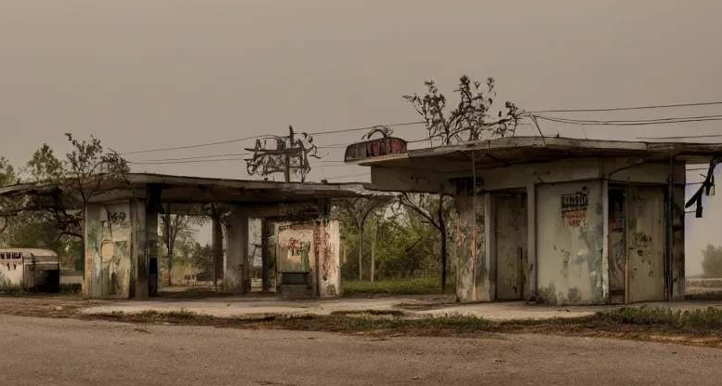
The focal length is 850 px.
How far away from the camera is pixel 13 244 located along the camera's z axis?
4875cm

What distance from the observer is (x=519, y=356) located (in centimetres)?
1069

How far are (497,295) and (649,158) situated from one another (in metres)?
5.67

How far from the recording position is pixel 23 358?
1072cm

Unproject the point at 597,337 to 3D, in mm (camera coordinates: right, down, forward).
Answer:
(3667, 2230, 13152)

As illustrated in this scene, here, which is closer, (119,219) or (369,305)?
(369,305)

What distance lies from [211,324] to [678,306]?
10.3m

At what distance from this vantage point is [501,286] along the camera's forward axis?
23.5 m

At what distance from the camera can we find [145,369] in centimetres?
971

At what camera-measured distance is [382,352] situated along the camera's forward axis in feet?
37.6

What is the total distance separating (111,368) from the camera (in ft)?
32.1

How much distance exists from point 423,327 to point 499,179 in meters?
8.36

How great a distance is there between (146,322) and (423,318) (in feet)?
19.3

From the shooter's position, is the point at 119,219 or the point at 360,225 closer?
the point at 119,219

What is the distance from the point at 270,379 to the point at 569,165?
13.4m

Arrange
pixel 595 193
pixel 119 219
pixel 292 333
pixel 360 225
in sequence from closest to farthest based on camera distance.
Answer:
pixel 292 333, pixel 595 193, pixel 119 219, pixel 360 225

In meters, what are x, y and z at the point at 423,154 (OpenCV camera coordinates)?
(1.52, -0.93, 20.83)

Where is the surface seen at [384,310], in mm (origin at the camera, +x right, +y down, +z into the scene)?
(534, 2691, 19473)

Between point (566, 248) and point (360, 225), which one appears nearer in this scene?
point (566, 248)

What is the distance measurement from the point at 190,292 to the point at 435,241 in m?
16.9

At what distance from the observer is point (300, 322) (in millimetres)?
17150

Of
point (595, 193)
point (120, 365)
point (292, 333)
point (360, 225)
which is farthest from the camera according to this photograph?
point (360, 225)

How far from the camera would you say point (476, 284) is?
909 inches
